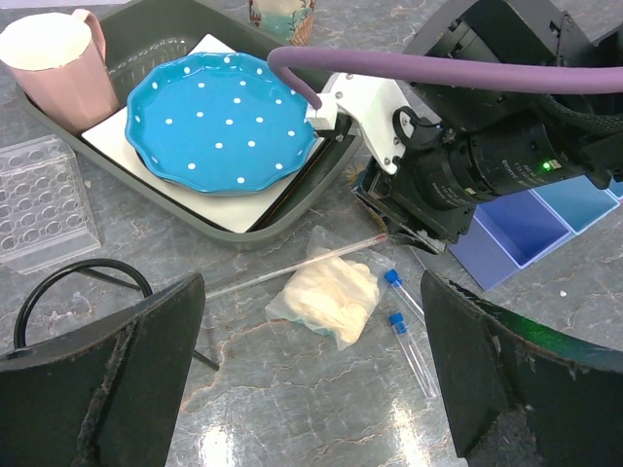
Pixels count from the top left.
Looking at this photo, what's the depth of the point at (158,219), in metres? 0.410 m
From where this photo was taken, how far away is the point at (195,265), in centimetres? 39.0 cm
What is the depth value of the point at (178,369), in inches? 4.8 in
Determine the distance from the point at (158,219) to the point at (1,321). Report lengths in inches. 6.6 in
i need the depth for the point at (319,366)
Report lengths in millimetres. 355 mm
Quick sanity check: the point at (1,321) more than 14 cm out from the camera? yes
